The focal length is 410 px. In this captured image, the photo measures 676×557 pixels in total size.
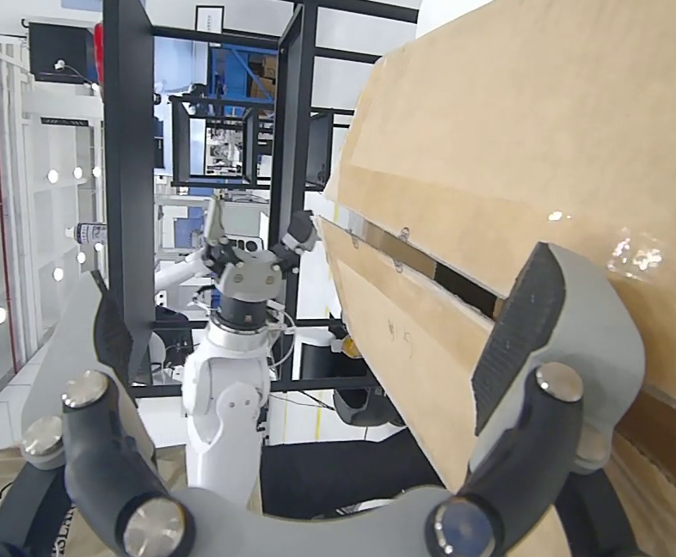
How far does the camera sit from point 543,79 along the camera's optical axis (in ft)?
0.391

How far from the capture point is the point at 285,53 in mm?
977

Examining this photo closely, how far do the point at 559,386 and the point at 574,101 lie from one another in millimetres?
77

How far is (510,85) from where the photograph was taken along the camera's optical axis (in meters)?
0.134

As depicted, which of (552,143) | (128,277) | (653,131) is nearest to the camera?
(653,131)

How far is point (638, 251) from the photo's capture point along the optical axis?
3.47 inches

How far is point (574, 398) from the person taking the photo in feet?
0.238

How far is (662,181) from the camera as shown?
8.4 cm

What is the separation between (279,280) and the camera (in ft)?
1.628

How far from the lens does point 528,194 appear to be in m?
0.122

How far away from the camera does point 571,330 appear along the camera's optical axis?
0.259ft

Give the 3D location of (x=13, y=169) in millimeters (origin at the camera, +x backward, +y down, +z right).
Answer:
(-4722, -1248, -3872)

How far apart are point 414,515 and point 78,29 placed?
14.058 feet

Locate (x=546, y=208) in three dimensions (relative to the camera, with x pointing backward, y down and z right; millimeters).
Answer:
(-115, -19, 58)

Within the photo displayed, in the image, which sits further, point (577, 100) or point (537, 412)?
point (577, 100)

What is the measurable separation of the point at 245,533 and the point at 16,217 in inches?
242.54

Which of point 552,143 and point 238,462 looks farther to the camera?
point 238,462

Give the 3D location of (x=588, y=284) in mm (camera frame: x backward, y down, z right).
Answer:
(-83, 2, 49)

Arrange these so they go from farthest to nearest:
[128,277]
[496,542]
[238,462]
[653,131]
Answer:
[128,277] > [238,462] > [653,131] > [496,542]

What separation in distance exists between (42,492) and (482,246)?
0.129 meters

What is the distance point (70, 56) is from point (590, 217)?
168.95 inches

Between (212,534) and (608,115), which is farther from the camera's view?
(608,115)
